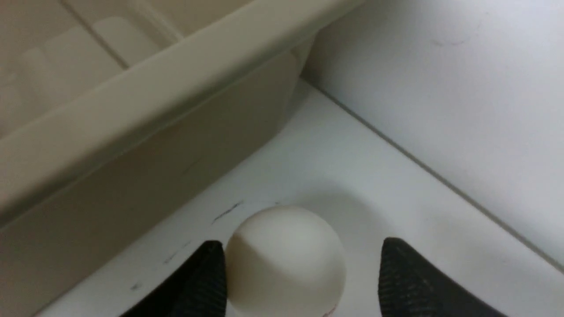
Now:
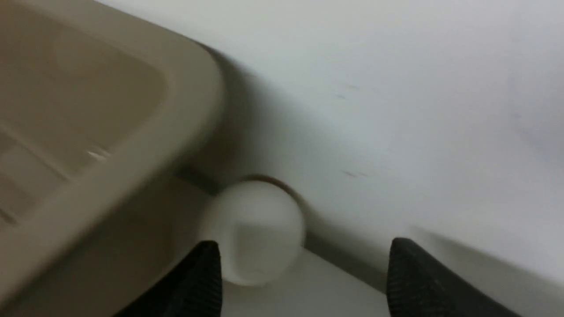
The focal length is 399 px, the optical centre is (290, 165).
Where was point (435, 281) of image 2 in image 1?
on the gripper
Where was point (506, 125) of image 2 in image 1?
out of view
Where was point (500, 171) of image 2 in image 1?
out of view
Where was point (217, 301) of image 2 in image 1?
on the gripper
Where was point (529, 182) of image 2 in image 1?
out of view
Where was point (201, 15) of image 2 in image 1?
out of view
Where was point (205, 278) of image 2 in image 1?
on the gripper
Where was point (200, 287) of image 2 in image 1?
on the gripper
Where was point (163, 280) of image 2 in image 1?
on the gripper
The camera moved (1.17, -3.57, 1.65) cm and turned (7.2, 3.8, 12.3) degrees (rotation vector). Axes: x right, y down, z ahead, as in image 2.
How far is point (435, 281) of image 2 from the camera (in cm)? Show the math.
In image 1: it moves with the camera, so can't triangulate
Depth by eye ~ 8.9 cm
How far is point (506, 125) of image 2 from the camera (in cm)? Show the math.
In image 1: out of view, so can't triangulate
Depth by eye ~ 9.6 cm
